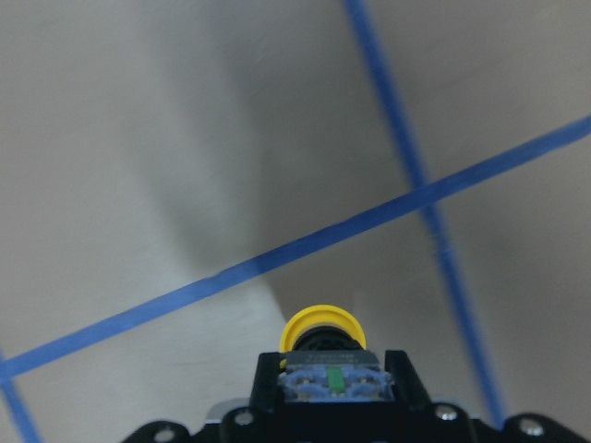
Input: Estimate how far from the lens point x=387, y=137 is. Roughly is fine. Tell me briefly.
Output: Roughly 23 centimetres from the viewpoint.
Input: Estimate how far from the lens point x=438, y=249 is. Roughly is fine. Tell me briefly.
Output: Roughly 23 centimetres from the viewpoint.
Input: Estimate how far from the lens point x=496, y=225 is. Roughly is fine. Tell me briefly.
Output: Roughly 24 centimetres from the viewpoint.
